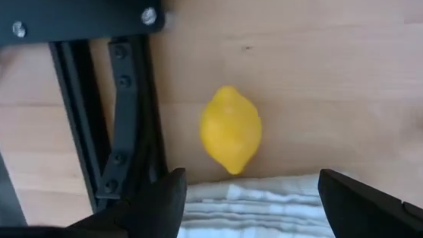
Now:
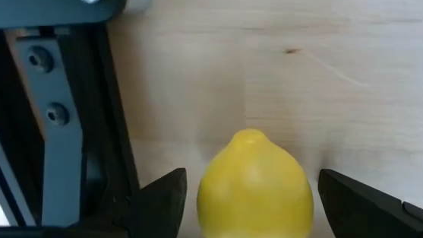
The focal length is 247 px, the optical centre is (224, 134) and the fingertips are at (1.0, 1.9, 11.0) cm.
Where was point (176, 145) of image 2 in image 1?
[186, 104]
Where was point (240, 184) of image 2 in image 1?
[221, 119]
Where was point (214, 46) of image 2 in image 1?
[206, 46]
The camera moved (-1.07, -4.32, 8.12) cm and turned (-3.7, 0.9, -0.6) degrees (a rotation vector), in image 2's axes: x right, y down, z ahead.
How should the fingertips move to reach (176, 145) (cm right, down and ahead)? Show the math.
Match in image 1: (186, 104)
Lens distortion: small
Corrected for the turn = (186, 104) rotated by (3.7, -0.9, 0.6) degrees = (182, 87)
Parallax in y = 87 - 145 = -58 px
Pixels from centre = 87 - 134 = -47 px
Depth = (focal length * move down - pixels from centre * move ahead) / parallax = (247 * (-4.32) - (-47) * 8.12) / (-58) = (-1067.04 - (-381.64)) / (-58) = -685.4 / (-58) = 11.8 cm
Right of the camera = (x - centre x) * depth / focal length = (176 - 224) * 11.8 / 247 = -2.3 cm
Down from the camera = (y - centre y) * depth / focal length = (145 - 134) * 11.8 / 247 = 0.5 cm
Offset = (right, down, depth) - fingertips = (-2.3, 0.5, 11.8) - (1.0, 1.9, 11.0) = (-3.3, -1.4, 0.8) cm
Is that point where the fingertips would close? maybe
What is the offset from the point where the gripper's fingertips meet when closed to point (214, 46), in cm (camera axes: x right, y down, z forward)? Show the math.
Match in image 1: (206, 46)
Lens distortion: small
Corrected for the turn = (206, 46) rotated by (3.7, -0.9, 0.6) degrees = (203, 27)
Parallax in y = 27 - 46 = -19 px
Pixels from centre = 27 - 134 = -107 px
Depth = (focal length * move down - pixels from centre * move ahead) / parallax = (247 * (-4.32) - (-107) * 8.12) / (-19) = (-1067.04 - (-868.84)) / (-19) = -198.2 / (-19) = 10.4 cm
Right of the camera = (x - centre x) * depth / focal length = (214 - 224) * 10.4 / 247 = -0.4 cm
Down from the camera = (y - centre y) * depth / focal length = (46 - 134) * 10.4 / 247 = -3.7 cm
Offset = (right, down, depth) - fingertips = (-0.4, -3.7, 10.4) - (1.0, 1.9, 11.0) = (-1.4, -5.6, -0.6) cm
Is that point where the fingertips would close? no
